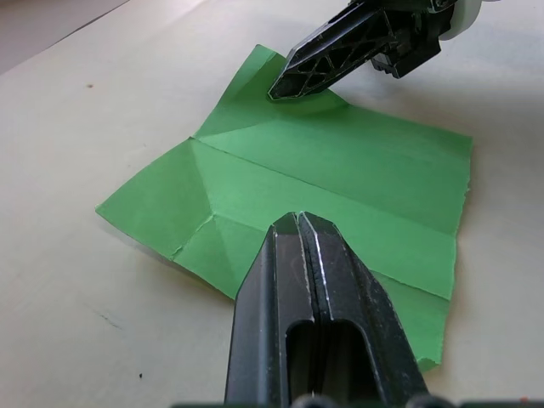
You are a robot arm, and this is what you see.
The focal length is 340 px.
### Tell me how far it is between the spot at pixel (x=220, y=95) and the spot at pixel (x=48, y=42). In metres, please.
0.148 m

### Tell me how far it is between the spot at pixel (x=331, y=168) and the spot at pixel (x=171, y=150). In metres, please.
0.077 m

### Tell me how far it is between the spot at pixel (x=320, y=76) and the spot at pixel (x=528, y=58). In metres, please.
0.159 m

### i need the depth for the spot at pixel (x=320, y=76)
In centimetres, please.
18.3 cm

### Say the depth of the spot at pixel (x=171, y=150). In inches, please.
6.4 in

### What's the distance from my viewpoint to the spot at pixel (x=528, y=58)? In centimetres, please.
22.7 cm

